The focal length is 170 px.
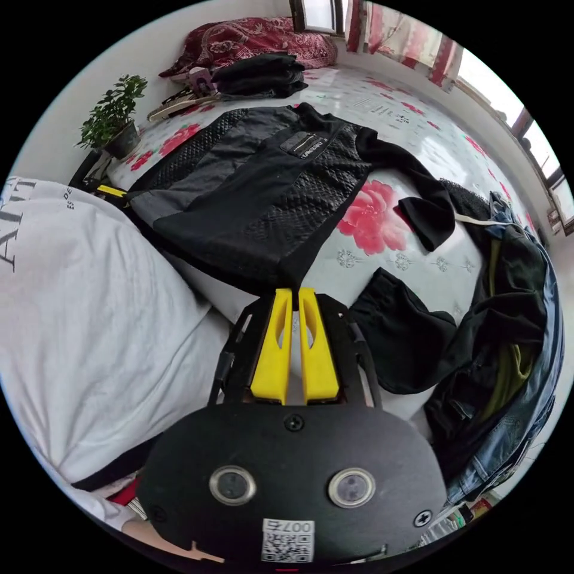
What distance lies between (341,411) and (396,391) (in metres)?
0.30

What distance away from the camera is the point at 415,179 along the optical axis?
0.32 m

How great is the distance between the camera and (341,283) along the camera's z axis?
11.97 inches

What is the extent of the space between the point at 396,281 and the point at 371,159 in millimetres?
334

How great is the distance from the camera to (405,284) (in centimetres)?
27.6

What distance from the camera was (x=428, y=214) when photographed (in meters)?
0.29

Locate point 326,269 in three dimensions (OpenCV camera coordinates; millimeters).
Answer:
(73, -44, 310)

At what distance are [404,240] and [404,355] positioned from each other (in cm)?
23.9

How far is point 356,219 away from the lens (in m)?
0.32

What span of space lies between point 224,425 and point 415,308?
0.34 meters

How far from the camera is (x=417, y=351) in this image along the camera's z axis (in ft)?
0.85

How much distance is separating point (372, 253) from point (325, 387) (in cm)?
31.6

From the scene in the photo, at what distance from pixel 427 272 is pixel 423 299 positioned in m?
0.06

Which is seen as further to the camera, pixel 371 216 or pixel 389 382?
pixel 371 216

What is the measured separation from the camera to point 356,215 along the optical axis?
0.32 metres

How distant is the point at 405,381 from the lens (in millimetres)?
251

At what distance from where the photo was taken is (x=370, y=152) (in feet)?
1.04

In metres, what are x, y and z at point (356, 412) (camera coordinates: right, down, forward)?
(0.023, 0.039, 0.045)

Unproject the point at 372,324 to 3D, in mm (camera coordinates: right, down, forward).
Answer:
(148, 55, 271)
